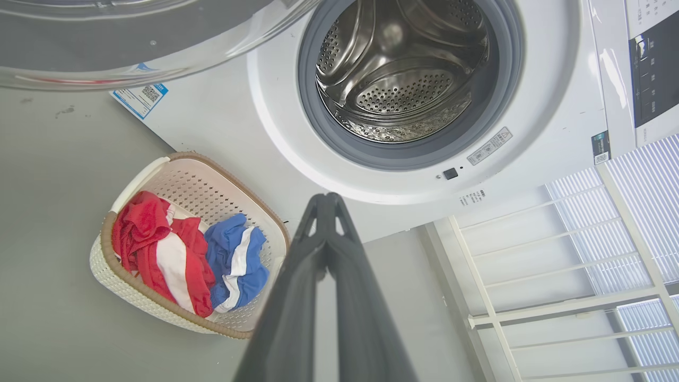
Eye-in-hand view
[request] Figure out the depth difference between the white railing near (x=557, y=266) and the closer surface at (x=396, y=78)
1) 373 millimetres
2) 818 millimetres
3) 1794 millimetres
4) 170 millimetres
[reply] 2) 818 millimetres
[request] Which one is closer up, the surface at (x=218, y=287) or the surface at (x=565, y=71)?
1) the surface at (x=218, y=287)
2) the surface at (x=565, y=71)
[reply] 2) the surface at (x=565, y=71)
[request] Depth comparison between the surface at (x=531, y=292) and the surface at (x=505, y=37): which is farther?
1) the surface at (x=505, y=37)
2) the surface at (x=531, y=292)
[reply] 2) the surface at (x=531, y=292)
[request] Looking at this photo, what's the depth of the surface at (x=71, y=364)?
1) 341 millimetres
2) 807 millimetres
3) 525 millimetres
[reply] 1) 341 millimetres
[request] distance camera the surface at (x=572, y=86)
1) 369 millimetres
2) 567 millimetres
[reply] 1) 369 millimetres
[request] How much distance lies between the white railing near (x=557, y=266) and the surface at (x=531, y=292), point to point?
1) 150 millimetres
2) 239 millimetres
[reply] 2) 239 millimetres
